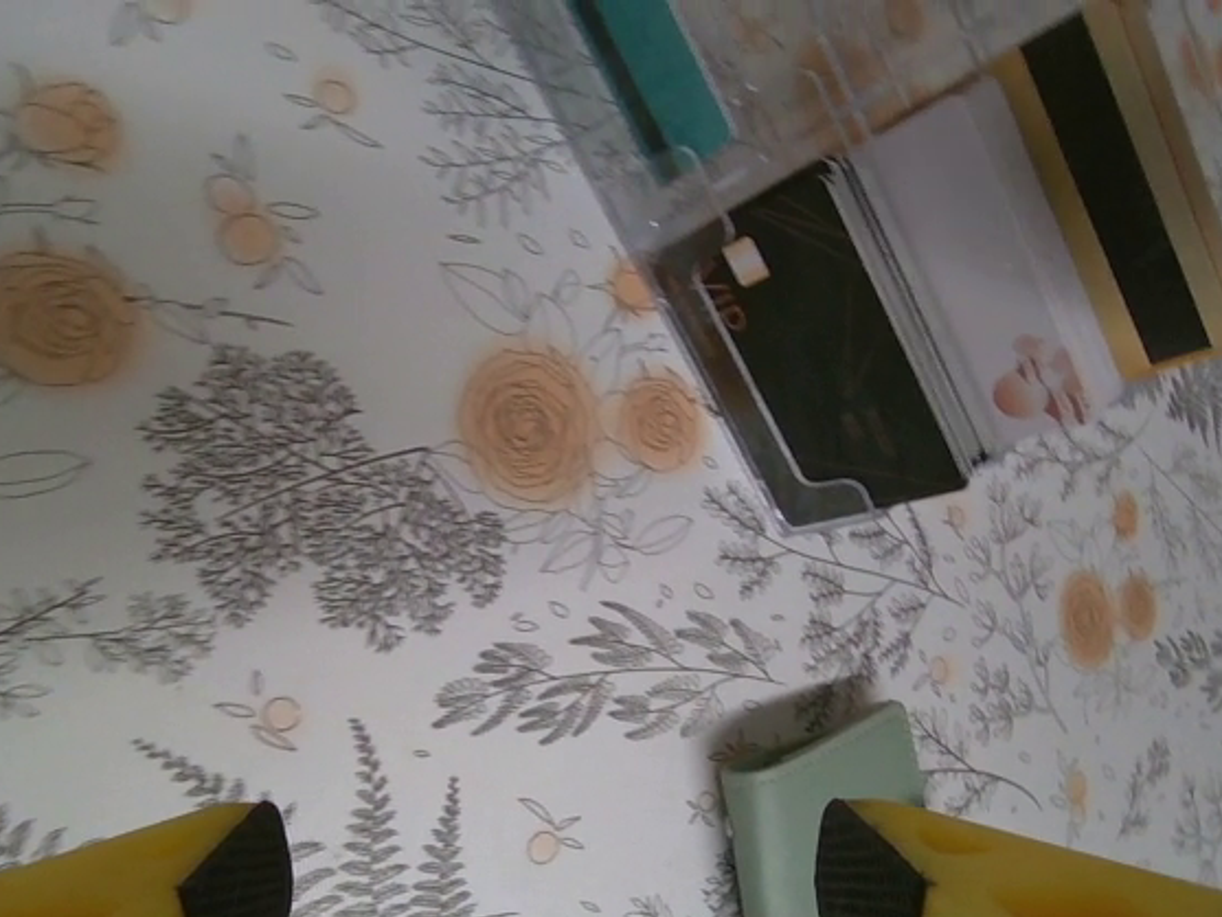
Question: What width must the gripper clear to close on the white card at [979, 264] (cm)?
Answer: 3.7 cm

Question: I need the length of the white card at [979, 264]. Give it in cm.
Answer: 8.5 cm

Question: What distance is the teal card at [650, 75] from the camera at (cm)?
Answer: 21.1 cm

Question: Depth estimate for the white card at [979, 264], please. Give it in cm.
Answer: 21.2 cm

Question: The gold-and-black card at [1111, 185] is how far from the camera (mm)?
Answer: 199 mm

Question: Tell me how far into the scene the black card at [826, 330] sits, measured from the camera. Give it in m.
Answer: 0.218 m

